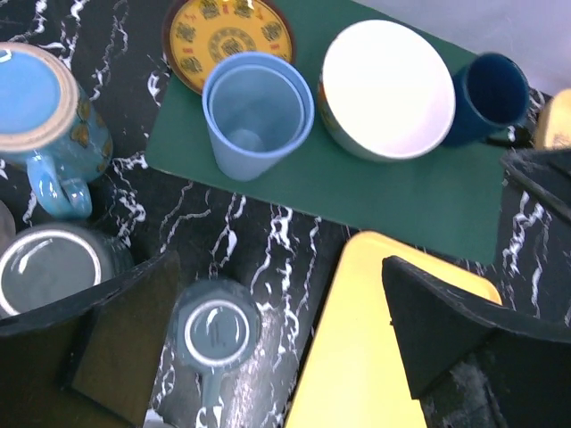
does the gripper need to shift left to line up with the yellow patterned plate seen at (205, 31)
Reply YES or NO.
YES.

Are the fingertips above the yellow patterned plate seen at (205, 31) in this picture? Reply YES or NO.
NO.

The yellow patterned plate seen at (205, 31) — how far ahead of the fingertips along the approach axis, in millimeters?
341 millimeters.

